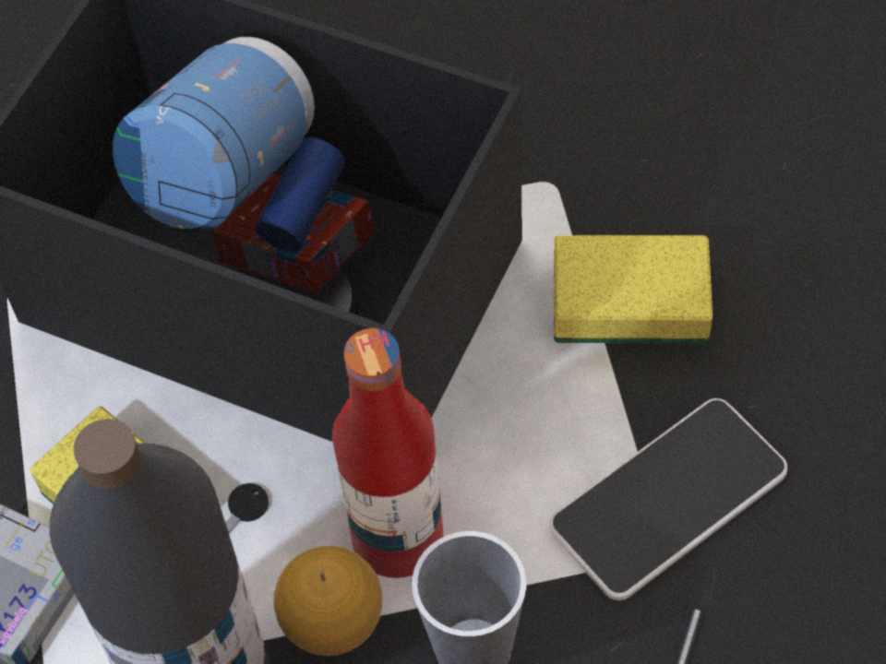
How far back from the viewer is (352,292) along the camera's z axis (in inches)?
49.61

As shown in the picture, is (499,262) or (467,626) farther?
(499,262)

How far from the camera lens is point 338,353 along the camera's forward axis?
113.2cm

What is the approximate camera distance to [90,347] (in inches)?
50.58

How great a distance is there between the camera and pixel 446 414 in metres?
1.250

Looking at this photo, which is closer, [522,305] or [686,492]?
[686,492]

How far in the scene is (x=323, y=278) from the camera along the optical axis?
1242mm

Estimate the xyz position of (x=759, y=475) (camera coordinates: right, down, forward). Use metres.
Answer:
(0.206, 0.093, 1.207)

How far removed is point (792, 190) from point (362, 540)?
0.422 meters

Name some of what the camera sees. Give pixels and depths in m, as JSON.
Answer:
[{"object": "jar", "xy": [213, 134], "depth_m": 1.138}]

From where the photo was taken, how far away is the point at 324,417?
1.216 metres

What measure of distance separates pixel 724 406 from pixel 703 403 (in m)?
0.017

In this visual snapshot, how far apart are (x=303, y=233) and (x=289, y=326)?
0.340 feet

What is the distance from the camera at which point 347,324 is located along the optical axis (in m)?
1.095

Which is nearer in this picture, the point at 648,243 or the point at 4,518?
the point at 4,518

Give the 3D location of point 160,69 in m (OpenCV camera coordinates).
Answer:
(-0.203, -0.189, 1.331)

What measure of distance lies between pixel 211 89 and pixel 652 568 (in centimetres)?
41.0

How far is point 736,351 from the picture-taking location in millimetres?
1267
